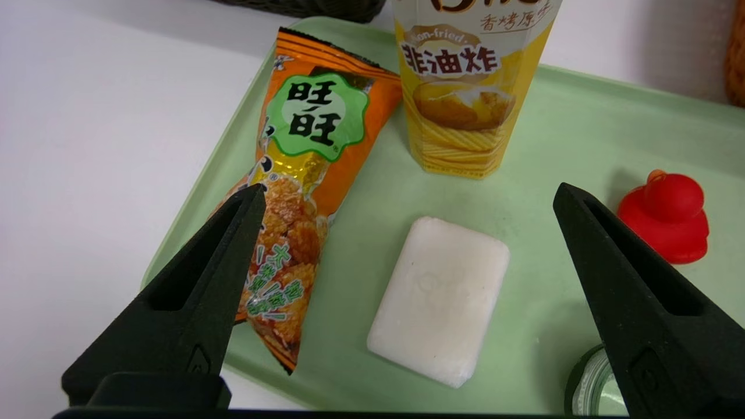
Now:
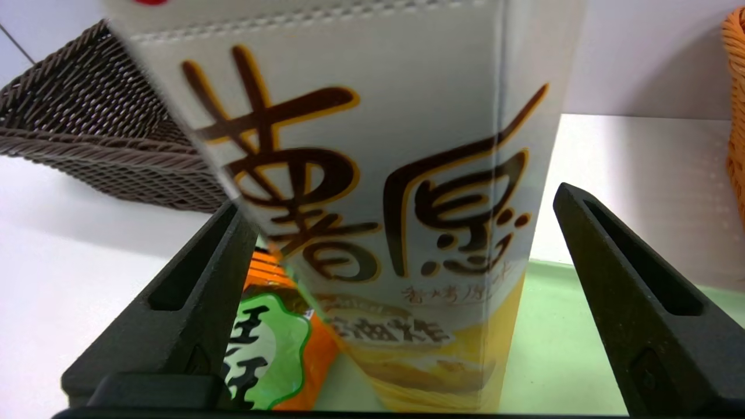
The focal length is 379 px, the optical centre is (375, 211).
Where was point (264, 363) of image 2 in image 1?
[338, 117]
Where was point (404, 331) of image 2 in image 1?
[468, 61]
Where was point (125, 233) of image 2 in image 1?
[180, 23]
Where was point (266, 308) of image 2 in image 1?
[334, 83]
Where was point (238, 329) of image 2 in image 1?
[315, 95]
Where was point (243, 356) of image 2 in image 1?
[322, 111]
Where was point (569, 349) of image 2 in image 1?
[558, 134]
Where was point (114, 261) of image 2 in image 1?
[177, 48]
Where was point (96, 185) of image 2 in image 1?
out of view
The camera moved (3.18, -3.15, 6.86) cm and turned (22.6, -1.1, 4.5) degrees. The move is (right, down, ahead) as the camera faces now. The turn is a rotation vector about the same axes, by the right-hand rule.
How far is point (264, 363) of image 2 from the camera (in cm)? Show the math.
Match in image 1: (338, 117)
Lens distortion: small
Without the rotation = (338, 117) rotated by (-22.6, 1.1, -4.5) degrees = (345, 272)
Disparity in y = 272 − 363 = -91 px
Pixels from centre = 272 − 211 = 61 px
Depth = (focal length × move down − pixels from centre × move ahead) ÷ disparity = (379 × (-3.15) − 61 × 6.86) ÷ (-91) = (-1193.85 − 418.46) ÷ (-91) = -1612.31 ÷ (-91) = 17.7 cm
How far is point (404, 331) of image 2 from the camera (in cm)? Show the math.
Match in image 1: (468, 61)
Lens distortion: small
Without the rotation = (468, 61) rotated by (-22.6, 1.1, -4.5) degrees = (463, 211)
Disparity in y = 211 − 331 = -120 px
Pixels from centre = 211 − 211 = 0 px
Depth = (focal length × move down − pixels from centre × move ahead) ÷ disparity = (379 × (-3.15) − 0 × 6.86) ÷ (-120) = (-1193.85 − 0) ÷ (-120) = -1193.85 ÷ (-120) = 9.9 cm
